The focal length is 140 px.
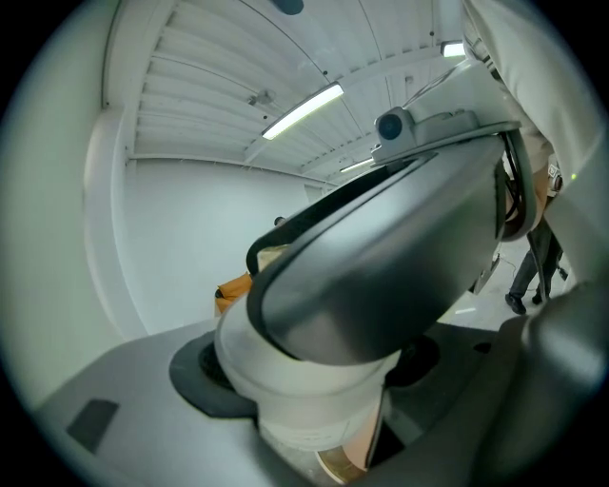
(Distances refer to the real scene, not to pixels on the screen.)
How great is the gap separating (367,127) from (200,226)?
12.868 feet

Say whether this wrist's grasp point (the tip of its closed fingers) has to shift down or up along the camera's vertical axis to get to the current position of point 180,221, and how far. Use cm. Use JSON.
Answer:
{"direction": "up", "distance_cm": 37.1}

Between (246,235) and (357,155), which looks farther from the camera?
(357,155)

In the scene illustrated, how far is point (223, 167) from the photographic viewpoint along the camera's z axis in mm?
2372

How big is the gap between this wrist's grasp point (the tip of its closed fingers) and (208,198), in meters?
2.718

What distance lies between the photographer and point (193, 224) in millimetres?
1871

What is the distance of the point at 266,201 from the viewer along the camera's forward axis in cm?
317.9

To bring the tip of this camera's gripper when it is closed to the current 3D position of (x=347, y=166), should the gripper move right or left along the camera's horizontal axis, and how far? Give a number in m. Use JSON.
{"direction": "right", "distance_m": 1.325}

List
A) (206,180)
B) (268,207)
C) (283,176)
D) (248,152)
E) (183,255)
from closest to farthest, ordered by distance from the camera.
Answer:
(183,255), (206,180), (248,152), (268,207), (283,176)

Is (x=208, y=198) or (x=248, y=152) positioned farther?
(x=248, y=152)

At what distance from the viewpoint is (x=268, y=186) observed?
3.294m

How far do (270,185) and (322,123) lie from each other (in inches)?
71.76

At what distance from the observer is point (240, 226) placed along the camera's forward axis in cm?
254.3

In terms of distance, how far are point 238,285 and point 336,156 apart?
3862 mm

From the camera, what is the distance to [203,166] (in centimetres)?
204.4

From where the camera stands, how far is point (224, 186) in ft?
7.751

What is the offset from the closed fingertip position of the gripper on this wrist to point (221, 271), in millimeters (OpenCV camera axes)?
(-1383, 415, 2000)

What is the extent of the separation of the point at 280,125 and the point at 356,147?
246.7 centimetres

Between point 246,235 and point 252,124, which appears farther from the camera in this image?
point 246,235

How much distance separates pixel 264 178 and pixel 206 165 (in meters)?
1.353

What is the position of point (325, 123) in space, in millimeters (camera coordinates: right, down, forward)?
(375, -2292, 2275)

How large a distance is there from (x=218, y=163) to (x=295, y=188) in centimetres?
231.7

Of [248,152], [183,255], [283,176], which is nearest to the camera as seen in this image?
[183,255]

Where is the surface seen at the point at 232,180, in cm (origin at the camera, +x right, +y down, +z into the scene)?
(-144.7, -123.2, 252.3)

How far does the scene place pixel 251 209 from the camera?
2804 millimetres

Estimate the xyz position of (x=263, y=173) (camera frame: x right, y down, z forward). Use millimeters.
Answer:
(-1041, -1672, 3202)

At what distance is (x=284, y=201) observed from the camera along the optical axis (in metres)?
3.690
